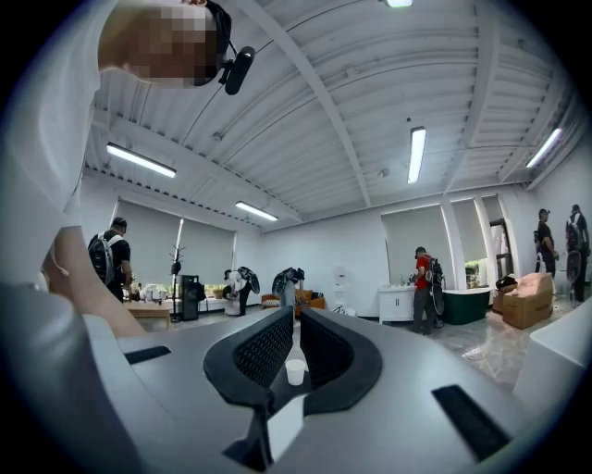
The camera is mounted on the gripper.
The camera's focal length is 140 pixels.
<question>Where along the depth axis is point (357, 239), counting from the camera? Give it in m. Format: JSON</question>
<answer>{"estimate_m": 3.22}</answer>
<question>What's the depth to point (386, 151)? Give it in m. Format: JSON</question>
<answer>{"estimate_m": 1.68}</answer>
<question>Depth-wise, point (340, 209) or point (357, 135): which comes first? Format: JSON</question>
<answer>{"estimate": "point (357, 135)"}</answer>
<question>For point (186, 217) and point (285, 177), which is farther from the camera? Format: JSON</question>
<answer>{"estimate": "point (186, 217)"}</answer>
<question>How far does point (320, 180) lie from the point of view of this shot? Give it in m. Format: JSON</question>
<answer>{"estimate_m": 2.46}</answer>
<question>How far is point (285, 177) from point (340, 209)? Give it in m. Format: JSON</question>
<answer>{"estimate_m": 1.70}</answer>
